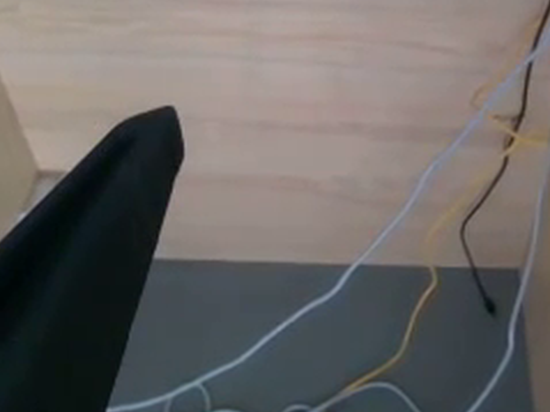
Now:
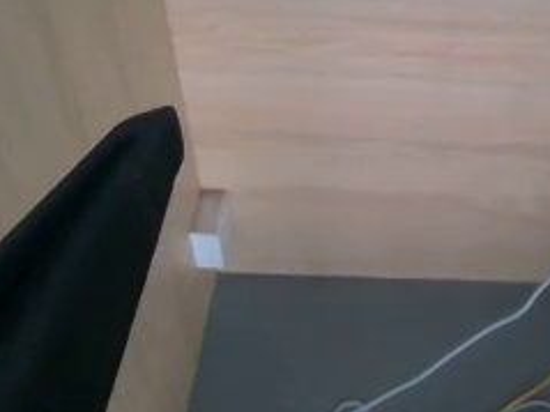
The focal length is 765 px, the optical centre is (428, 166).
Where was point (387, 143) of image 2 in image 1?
[210, 123]
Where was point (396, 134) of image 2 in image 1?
[217, 114]
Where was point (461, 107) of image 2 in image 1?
[274, 86]
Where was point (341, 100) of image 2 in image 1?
[153, 79]
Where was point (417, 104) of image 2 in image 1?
[230, 83]
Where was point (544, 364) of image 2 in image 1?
[390, 347]
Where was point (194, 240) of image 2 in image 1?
hidden
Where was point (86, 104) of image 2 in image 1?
out of view
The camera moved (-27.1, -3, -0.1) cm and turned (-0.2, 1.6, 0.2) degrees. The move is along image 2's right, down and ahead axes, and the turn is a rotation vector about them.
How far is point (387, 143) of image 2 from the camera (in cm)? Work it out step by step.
Match in image 1: (210, 123)
Lens distortion: small
Corrected for the turn = (210, 123) rotated by (0.2, -1.6, -0.2) degrees = (187, 121)
Shift in x = 187 - 387 = -200 px
Pixels from centre = 187 - 428 = -241 px
Depth = (focal length * move right - pixels from centre * move ahead) / shift = (765 * (-27.1) - (-241) * (-0.1)) / (-200) = (-20731.5 - 24.1) / (-200) = -20755.6 / (-200) = 103.8 cm
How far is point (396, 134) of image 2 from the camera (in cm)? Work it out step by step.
Match in image 1: (217, 114)
Lens distortion: small
Corrected for the turn = (217, 114) rotated by (0.2, -1.6, -0.2) degrees = (194, 112)
Shift in x = 194 - 396 = -202 px
Pixels from centre = 194 - 428 = -234 px
Depth = (focal length * move right - pixels from centre * move ahead) / shift = (765 * (-27.1) - (-234) * (-0.1)) / (-202) = (-20731.5 - 23.4) / (-202) = -20754.9 / (-202) = 102.7 cm
